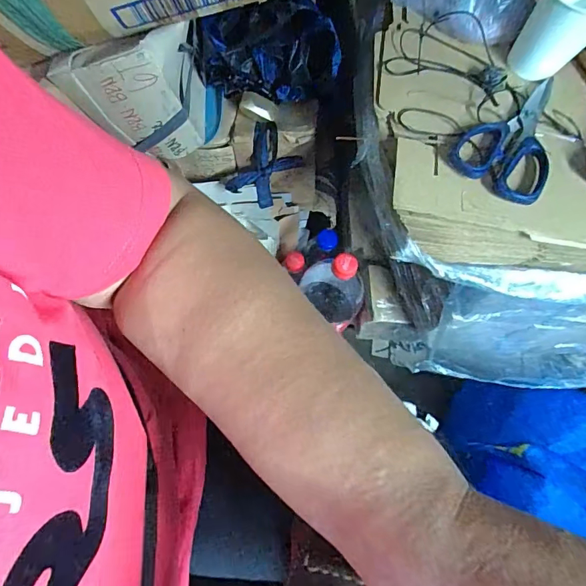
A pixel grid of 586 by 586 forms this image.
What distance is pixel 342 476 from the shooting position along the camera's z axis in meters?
0.170

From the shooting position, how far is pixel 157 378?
0.969 ft

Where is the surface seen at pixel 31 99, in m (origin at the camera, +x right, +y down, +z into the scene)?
(-0.111, -0.081, 0.153)

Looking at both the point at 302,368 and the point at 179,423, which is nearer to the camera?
the point at 302,368

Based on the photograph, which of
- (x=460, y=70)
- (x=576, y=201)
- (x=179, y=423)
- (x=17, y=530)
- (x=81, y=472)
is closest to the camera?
(x=17, y=530)

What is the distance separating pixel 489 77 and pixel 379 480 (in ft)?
1.435

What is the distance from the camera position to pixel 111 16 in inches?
14.12

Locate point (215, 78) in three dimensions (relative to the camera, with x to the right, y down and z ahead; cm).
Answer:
(-10.5, -29.0, 51.8)

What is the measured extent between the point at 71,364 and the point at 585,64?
0.556m

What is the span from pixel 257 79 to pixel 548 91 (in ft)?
1.064

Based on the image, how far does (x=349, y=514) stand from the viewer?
17.1 centimetres

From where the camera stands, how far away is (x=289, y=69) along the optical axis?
492mm

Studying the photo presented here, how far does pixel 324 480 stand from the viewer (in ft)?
0.573

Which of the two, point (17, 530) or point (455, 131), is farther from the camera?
point (455, 131)

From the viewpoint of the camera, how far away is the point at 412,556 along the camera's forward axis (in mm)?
155

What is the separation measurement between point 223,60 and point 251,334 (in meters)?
0.434

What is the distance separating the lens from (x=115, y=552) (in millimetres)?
201

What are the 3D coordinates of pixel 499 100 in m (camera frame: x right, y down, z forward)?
(0.212, -0.204, 0.443)

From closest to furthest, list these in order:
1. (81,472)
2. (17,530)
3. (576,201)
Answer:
(17,530) < (81,472) < (576,201)

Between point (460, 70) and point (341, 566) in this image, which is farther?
point (460, 70)

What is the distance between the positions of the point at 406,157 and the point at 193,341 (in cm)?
30.5

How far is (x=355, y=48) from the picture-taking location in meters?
0.498

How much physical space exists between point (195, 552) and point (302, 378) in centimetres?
26.0
